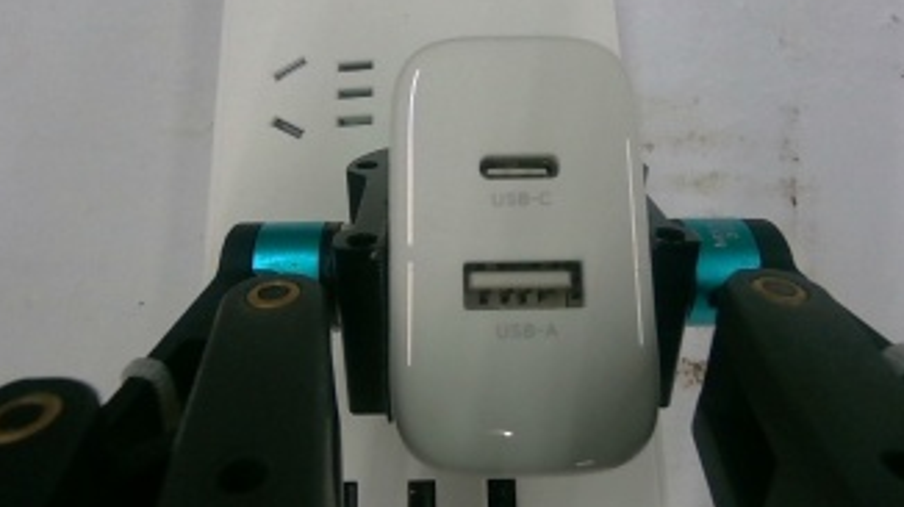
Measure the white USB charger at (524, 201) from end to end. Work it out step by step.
Actual span ≈ 5.9 cm
Edge pixels: (524, 40), (524, 475)
Apparent span = 475 - 40 = 435 px
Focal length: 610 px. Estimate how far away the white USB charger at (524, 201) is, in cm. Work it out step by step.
Depth = focal length * actual span / apparent span = 610 * 5.9 / 435 = 8.3 cm
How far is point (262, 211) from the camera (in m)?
0.122
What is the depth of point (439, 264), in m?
0.079
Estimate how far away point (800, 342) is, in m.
0.066
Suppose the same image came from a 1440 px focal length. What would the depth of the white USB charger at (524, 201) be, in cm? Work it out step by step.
Depth = focal length * actual span / apparent span = 1440 * 5.9 / 435 = 19.5 cm
